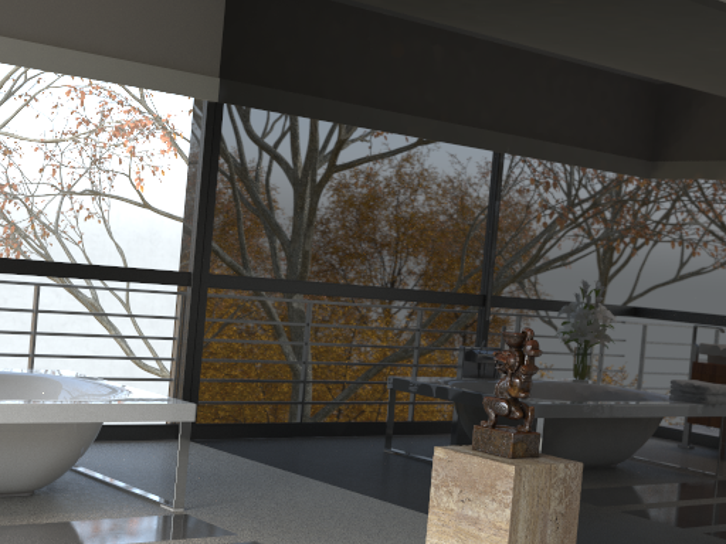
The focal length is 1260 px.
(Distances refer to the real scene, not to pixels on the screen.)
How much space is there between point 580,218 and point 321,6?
93.6 inches

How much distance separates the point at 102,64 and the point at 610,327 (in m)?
3.62

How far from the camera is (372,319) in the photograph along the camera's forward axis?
22.1 ft

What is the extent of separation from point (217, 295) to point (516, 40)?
2770 millimetres

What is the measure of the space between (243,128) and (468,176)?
205 cm

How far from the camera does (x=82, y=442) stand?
19.1 ft

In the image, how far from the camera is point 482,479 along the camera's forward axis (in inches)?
140

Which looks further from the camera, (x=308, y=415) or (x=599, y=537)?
(x=308, y=415)

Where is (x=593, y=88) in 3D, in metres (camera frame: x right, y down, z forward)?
(1.03, -0.82, 5.67)

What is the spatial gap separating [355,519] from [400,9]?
2689 millimetres

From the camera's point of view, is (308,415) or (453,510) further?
(308,415)

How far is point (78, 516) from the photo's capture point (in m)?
5.51

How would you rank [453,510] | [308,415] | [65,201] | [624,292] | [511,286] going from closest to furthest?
[453,510], [624,292], [511,286], [308,415], [65,201]

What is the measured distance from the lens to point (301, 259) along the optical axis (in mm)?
7241

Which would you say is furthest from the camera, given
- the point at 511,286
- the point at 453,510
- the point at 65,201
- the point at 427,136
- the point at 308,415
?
the point at 65,201

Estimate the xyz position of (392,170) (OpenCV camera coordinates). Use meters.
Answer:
(0.15, -0.54, 6.68)

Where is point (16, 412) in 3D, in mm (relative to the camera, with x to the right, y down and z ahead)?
(-1467, 597, 5271)

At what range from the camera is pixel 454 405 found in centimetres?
620

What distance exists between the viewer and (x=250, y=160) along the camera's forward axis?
770 centimetres

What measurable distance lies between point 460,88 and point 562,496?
3.13 metres

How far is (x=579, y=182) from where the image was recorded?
5.69m

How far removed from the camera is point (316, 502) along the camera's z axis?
20.9 ft

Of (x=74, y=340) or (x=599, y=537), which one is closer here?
(x=599, y=537)
